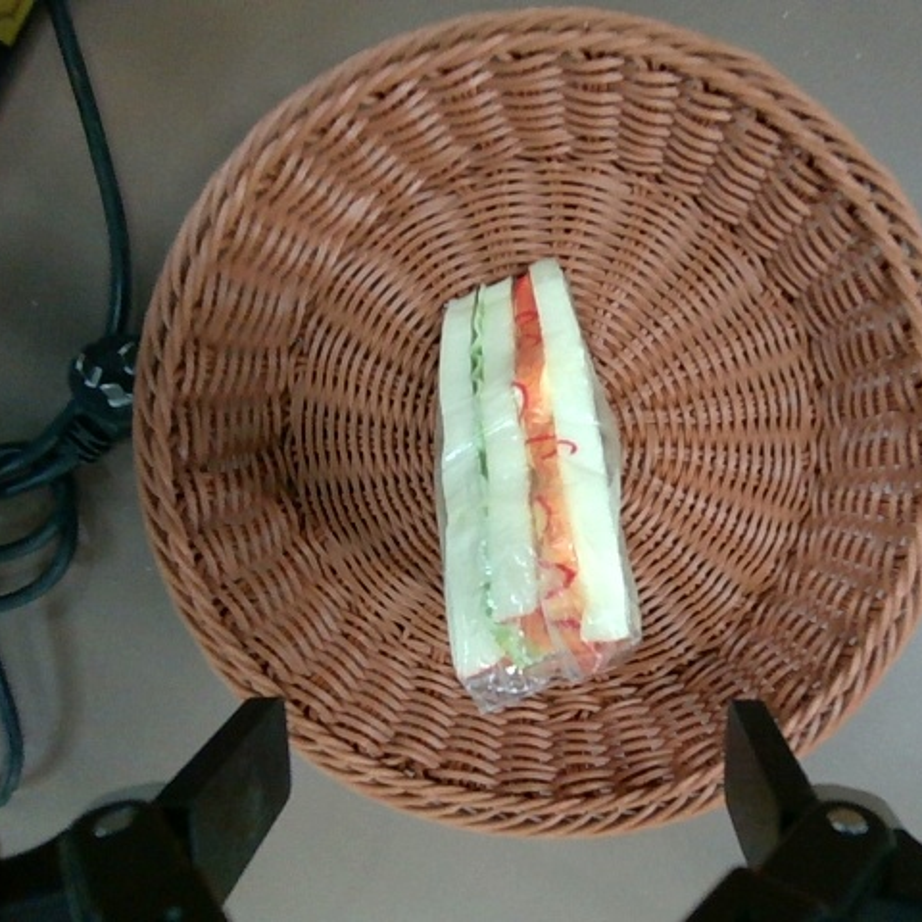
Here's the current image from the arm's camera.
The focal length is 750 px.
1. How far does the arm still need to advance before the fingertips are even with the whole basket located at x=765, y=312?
14.2 centimetres
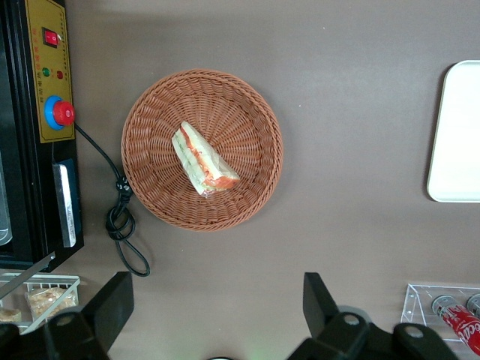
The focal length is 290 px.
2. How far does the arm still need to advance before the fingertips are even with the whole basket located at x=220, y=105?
40.2 centimetres
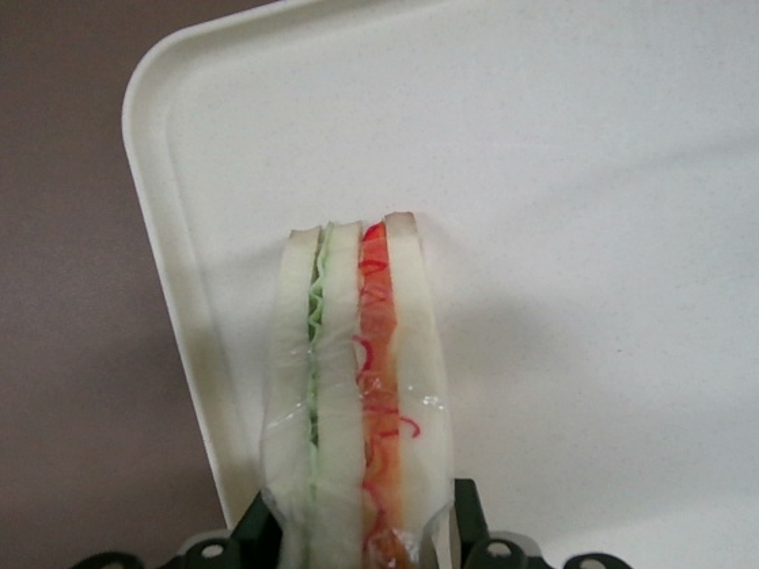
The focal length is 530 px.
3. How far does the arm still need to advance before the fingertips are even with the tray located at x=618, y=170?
4.0 centimetres
